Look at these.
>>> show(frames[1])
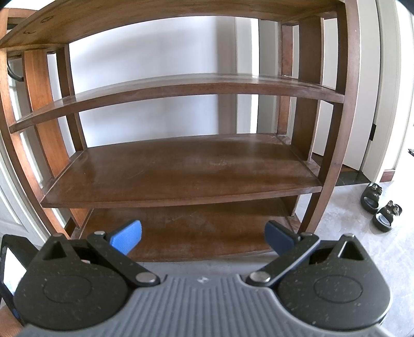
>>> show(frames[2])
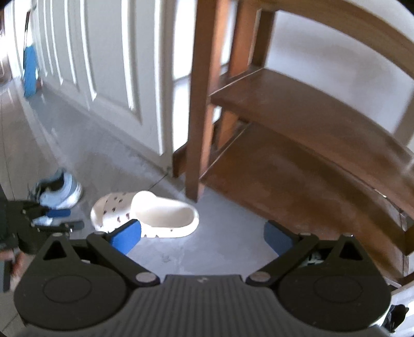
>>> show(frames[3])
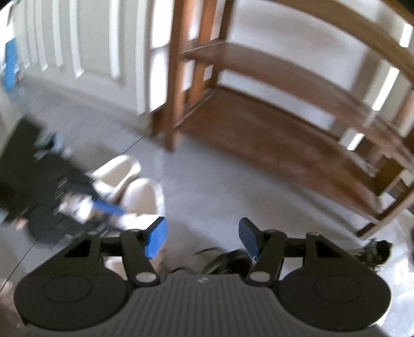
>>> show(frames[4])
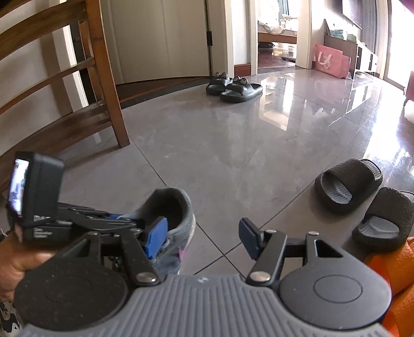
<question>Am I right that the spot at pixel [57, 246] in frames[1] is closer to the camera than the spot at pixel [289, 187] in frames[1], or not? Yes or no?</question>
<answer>Yes</answer>
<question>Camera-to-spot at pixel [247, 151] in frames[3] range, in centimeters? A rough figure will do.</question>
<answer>About 52 cm.</answer>
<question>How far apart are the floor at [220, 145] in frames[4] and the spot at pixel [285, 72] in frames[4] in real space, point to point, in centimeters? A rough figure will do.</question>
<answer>They're about 106 cm apart.</answer>
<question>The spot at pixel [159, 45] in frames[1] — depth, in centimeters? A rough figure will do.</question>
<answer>Roughly 67 cm from the viewpoint.</answer>
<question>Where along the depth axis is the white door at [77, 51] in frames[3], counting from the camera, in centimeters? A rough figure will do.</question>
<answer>Maybe 60 cm.</answer>
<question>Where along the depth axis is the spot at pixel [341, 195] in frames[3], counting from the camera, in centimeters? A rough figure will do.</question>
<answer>46 cm from the camera.</answer>
